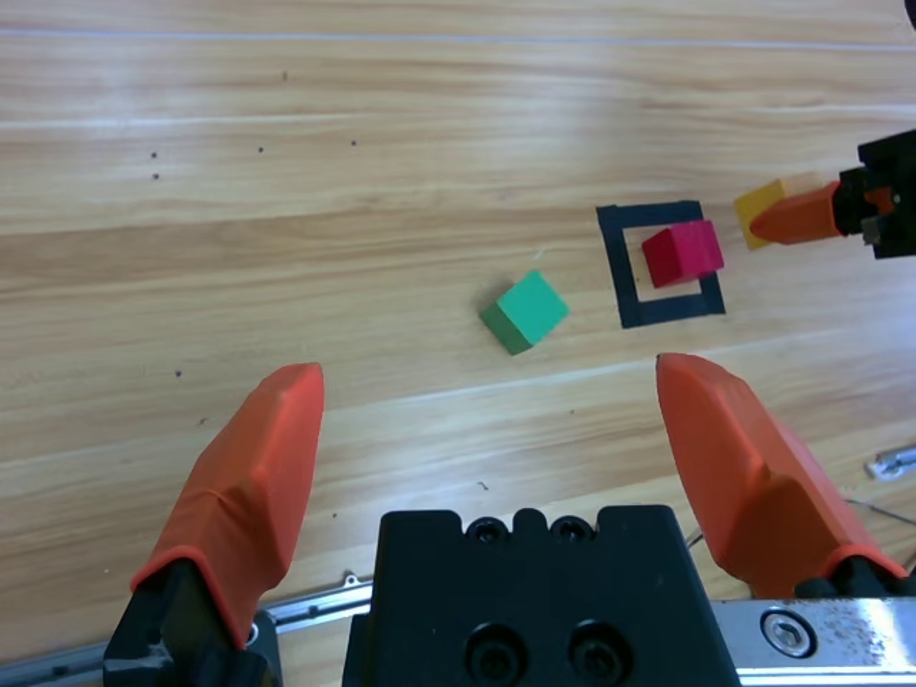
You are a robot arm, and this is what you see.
From the camera's view, to reach the red cube located at (681,254), which way must the green cube located at (530,308) travel horizontally?
Answer:
Right
is the green cube located at (530,308) too wide for a gripper opening of 4.4 inches?
Answer:
No
